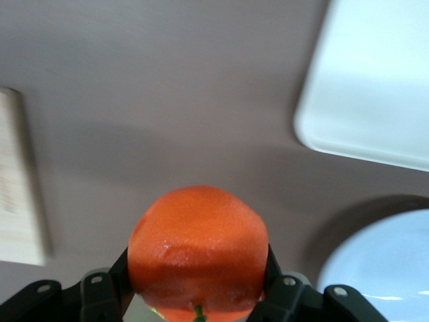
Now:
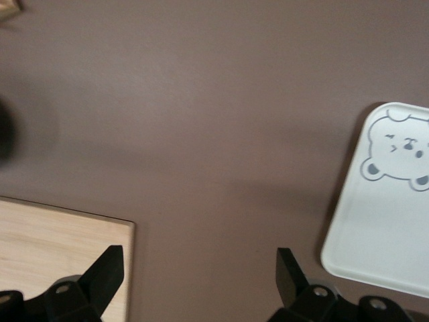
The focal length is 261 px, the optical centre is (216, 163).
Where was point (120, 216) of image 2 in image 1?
out of view
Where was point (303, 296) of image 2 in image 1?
on the gripper
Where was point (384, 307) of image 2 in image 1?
on the gripper
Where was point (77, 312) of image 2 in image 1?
on the gripper
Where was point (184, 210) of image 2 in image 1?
[84, 61]
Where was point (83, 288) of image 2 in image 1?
on the gripper
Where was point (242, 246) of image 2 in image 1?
[179, 116]
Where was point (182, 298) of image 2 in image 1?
[108, 200]
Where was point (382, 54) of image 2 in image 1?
out of view
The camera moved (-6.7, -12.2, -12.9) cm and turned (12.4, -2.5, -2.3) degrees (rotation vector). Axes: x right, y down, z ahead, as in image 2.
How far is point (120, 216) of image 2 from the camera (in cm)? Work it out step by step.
In image 1: out of view, so can't triangulate
Depth by eye ≈ 42.4 cm
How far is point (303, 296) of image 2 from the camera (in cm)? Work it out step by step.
In image 1: it moves with the camera, so can't triangulate
Depth by eye ≈ 10.3 cm
